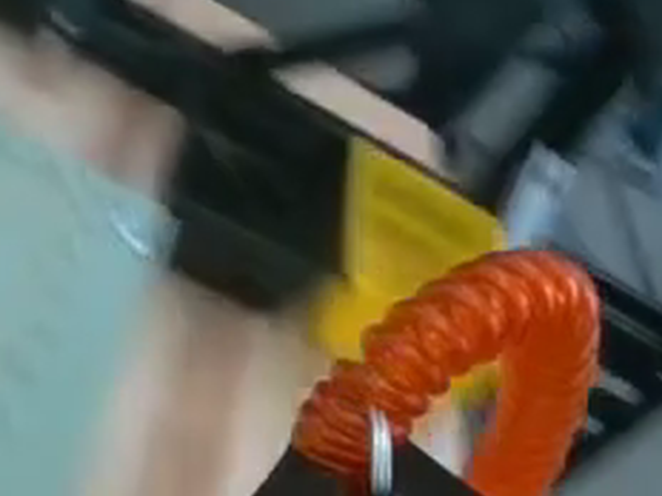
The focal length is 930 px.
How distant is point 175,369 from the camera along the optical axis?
17.79 inches

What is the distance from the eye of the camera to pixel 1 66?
0.55 m

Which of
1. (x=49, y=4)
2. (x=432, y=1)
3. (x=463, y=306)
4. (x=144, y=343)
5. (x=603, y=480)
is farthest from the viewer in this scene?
(x=603, y=480)

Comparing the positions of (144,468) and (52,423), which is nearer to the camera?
(52,423)

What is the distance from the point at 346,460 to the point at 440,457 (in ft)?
1.43

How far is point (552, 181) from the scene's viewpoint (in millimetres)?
635

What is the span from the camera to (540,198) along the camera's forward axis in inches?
24.93

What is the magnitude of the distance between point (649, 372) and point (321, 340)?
1.120ft

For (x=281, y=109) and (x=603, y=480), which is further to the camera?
(x=603, y=480)

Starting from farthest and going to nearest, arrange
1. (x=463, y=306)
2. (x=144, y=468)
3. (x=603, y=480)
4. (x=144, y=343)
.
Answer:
(x=603, y=480)
(x=144, y=343)
(x=144, y=468)
(x=463, y=306)

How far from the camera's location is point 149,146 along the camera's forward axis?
578 mm

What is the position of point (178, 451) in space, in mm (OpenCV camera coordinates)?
(-70, 94, 415)

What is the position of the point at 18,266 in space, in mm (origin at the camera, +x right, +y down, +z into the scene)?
(-85, 5, 246)

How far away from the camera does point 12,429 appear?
208mm

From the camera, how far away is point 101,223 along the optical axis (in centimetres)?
27.8

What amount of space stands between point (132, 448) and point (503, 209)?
33.8 cm

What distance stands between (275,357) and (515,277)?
395 mm

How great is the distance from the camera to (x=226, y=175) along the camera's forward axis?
58.3 centimetres

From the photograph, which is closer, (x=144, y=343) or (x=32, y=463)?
(x=32, y=463)

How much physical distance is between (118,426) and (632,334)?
464 millimetres

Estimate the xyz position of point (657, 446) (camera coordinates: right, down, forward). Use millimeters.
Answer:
(882, 542, 2529)

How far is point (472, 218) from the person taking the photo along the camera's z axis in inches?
24.79
